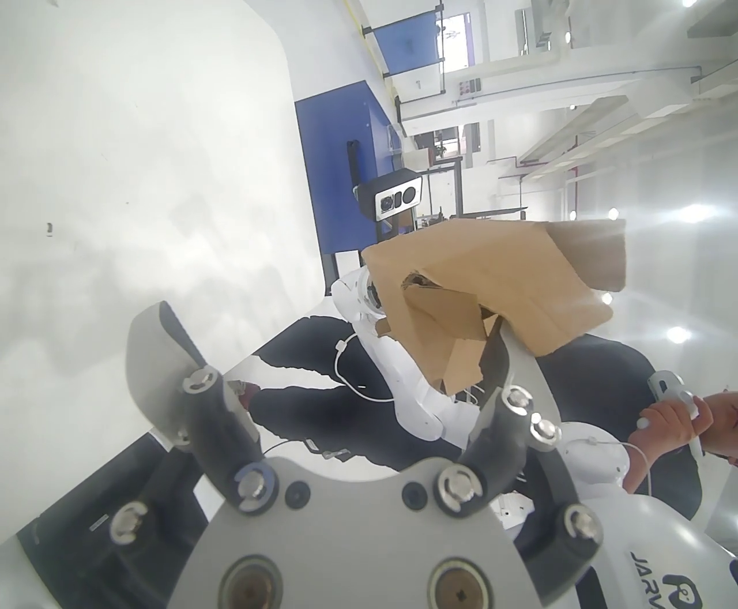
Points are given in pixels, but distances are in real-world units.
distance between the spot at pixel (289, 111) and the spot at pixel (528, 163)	773 cm.
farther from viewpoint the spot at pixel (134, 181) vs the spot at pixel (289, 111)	The spot at pixel (289, 111).
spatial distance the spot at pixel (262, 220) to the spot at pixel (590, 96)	637 cm.
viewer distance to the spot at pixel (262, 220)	49 cm.
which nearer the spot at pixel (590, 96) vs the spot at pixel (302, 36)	The spot at pixel (302, 36).
